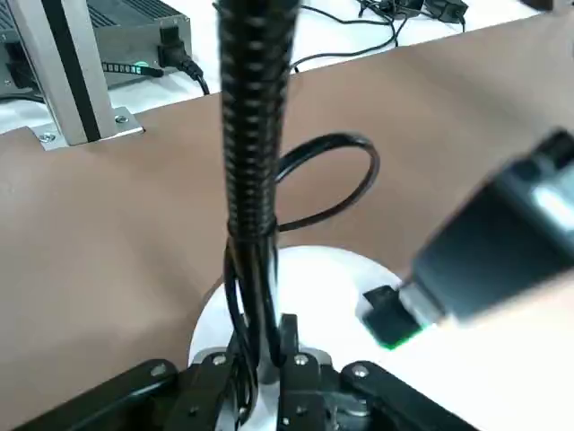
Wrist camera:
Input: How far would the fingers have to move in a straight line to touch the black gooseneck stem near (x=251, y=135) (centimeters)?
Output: About 11.8 cm from the black gooseneck stem near (x=251, y=135).
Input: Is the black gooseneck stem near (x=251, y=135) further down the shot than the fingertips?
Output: No.
